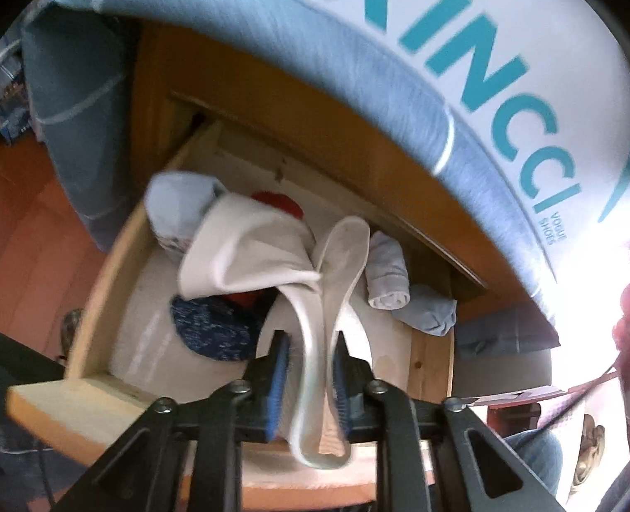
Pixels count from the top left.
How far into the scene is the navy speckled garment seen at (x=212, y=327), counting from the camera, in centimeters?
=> Roughly 16.9 centimeters from the viewpoint.
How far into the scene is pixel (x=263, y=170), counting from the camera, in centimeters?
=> Roughly 30.4 centimeters from the viewpoint.
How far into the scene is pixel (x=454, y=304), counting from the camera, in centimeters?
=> Roughly 27.5 centimeters from the viewpoint.
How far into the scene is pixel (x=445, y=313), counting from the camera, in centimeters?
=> Roughly 26.9 centimeters from the viewpoint.
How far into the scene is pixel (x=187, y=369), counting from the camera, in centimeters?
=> Roughly 17.8 centimeters from the viewpoint.
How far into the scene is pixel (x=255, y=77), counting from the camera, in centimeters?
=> Roughly 11.2 centimeters from the viewpoint.
